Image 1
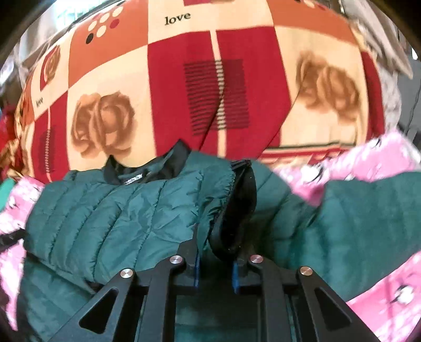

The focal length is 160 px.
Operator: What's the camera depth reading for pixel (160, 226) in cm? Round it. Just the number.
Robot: 16
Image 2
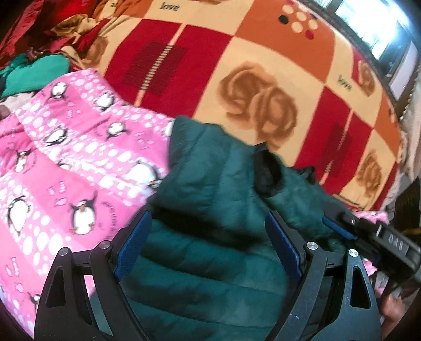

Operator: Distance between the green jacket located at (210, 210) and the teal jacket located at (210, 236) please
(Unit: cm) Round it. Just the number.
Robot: 3
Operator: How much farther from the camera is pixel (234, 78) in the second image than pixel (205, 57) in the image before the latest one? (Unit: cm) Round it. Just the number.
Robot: 8
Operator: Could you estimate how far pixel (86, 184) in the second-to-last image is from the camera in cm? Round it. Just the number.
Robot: 24
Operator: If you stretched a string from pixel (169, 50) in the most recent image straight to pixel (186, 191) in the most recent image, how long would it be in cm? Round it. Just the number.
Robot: 34
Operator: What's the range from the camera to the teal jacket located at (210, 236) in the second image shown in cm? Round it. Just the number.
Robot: 16
